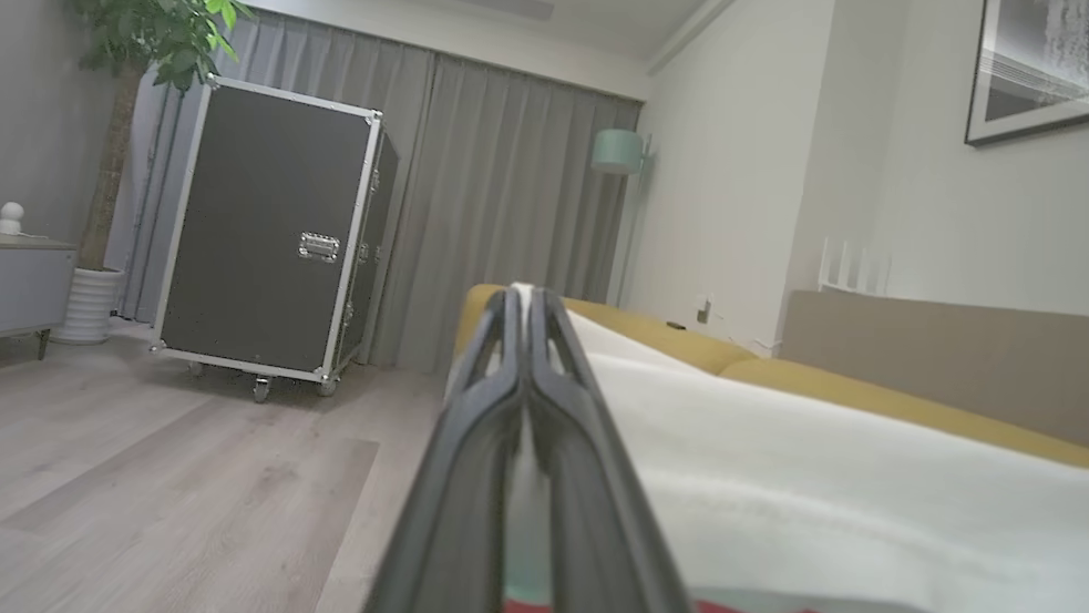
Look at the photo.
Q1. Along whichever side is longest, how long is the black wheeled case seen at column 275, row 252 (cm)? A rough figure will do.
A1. ~116 cm.

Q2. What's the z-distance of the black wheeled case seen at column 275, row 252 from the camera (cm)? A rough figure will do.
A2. ~222 cm.

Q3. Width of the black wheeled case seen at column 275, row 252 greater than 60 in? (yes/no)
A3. No.

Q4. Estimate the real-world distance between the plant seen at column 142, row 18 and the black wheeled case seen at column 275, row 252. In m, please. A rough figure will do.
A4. ~1.30 m.

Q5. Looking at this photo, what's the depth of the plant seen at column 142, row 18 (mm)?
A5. ~2404 mm.

